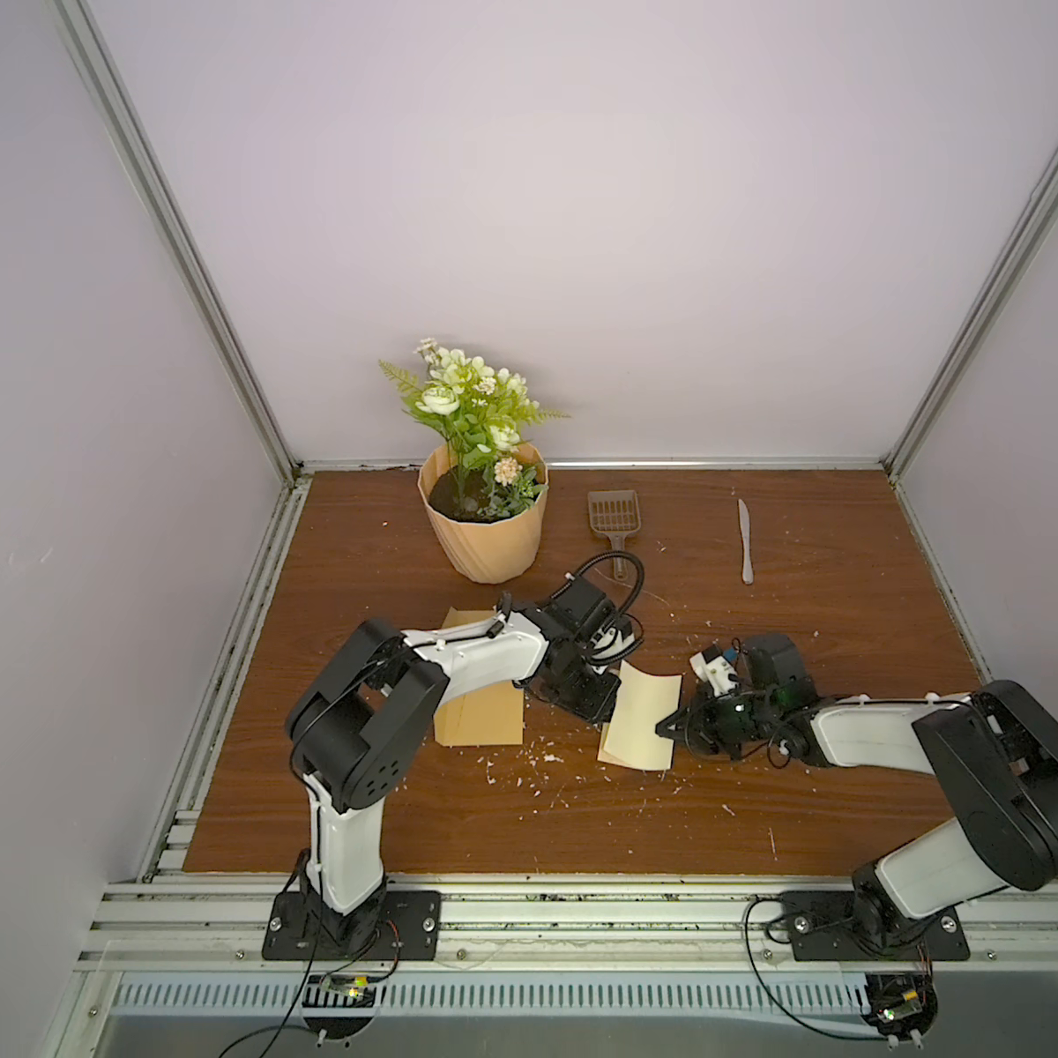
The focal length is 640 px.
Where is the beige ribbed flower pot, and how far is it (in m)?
(495, 551), 0.966 m
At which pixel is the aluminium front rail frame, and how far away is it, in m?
(491, 926), 0.765 m
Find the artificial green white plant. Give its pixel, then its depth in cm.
(483, 421), 87.8 cm
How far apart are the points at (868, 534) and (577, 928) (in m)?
0.80
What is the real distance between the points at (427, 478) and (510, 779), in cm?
46.0
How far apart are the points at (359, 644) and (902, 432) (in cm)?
109.4
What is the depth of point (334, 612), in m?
1.03
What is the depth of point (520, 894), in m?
0.78
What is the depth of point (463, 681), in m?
0.57
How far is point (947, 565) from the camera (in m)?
1.14
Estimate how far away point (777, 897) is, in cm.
78.2
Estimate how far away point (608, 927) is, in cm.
76.3
